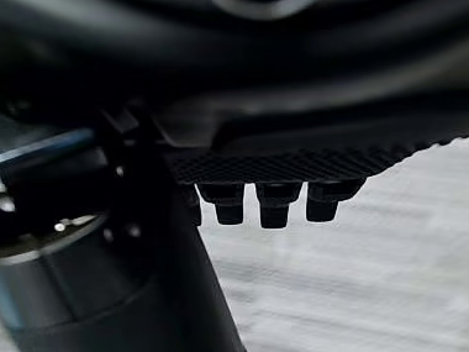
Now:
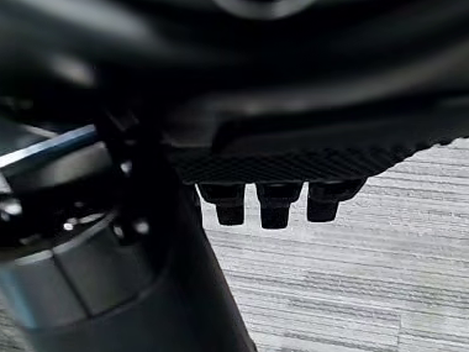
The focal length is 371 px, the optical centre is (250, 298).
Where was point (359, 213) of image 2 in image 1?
hidden
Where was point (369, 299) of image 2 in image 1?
[229, 290]
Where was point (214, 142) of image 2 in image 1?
on the gripper
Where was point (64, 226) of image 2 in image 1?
on the gripper
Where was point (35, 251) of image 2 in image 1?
on the gripper
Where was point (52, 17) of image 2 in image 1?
on the gripper
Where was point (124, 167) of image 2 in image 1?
on the gripper
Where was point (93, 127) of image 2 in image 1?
on the gripper
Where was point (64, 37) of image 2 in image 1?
on the gripper
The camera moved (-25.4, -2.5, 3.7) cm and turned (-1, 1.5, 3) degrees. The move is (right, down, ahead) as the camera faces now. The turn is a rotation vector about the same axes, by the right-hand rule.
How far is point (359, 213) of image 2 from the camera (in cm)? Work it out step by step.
Match in image 1: hidden, so can't triangulate
Depth ≈ 64.7 cm
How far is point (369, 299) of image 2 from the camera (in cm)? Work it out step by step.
Match in image 1: (229, 290)
Lens distortion: small
With the camera's turn undone = (229, 290) rotated by (1, -1.5, -3) degrees = (219, 285)
Parallax in x = 219 - 369 = -150 px
Pixels from centre = 219 - 250 = -31 px
Depth = (focal length · move right - pixels from centre · move ahead) / parallax = (371 · (-25.4) - (-31) · 3.7) / (-150) = (-9423.4 - (-114.7)) / (-150) = -9308.7 / (-150) = 62.1 cm
